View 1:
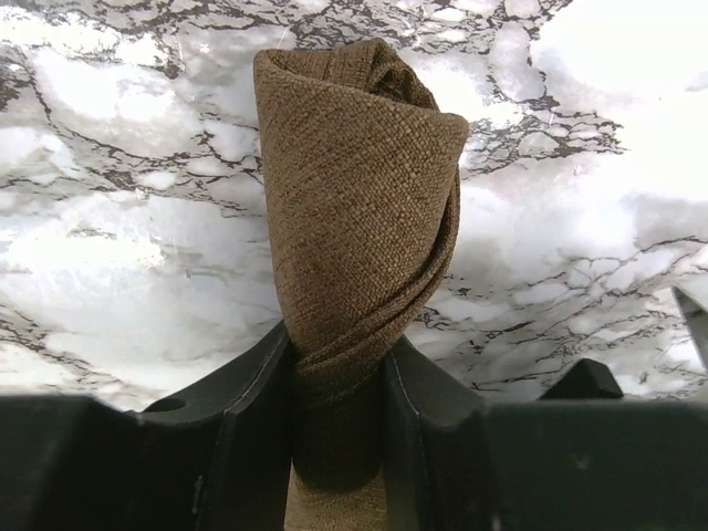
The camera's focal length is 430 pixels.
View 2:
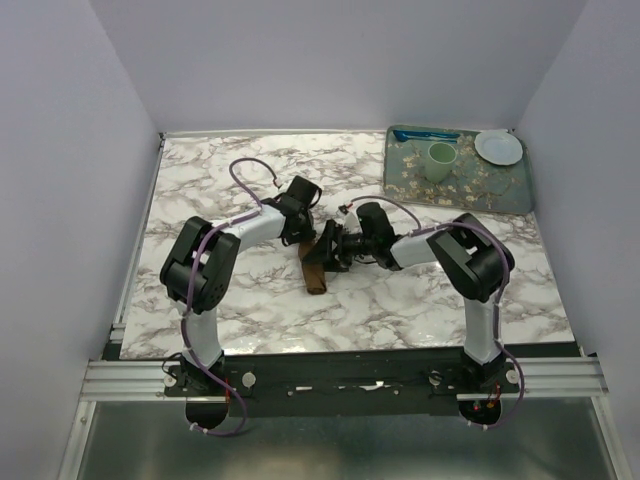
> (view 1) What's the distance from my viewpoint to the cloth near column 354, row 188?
By my estimate, the cloth near column 354, row 188 is 97 mm from the camera.
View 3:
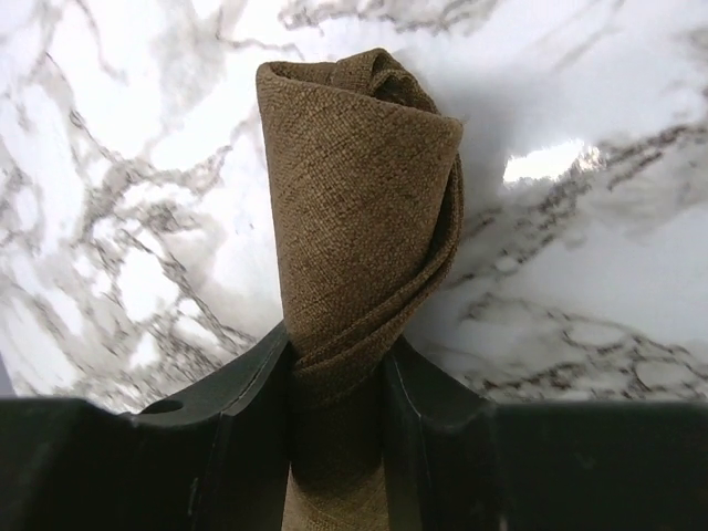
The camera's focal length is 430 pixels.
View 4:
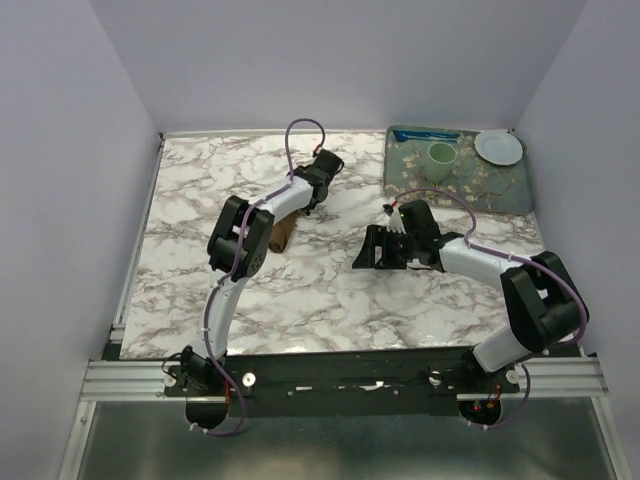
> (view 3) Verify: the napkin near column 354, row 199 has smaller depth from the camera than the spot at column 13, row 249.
Yes
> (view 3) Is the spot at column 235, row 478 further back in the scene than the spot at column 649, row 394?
No
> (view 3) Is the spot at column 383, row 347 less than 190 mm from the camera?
Yes
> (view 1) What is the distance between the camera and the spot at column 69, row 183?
By my estimate, the spot at column 69, row 183 is 119 mm from the camera.
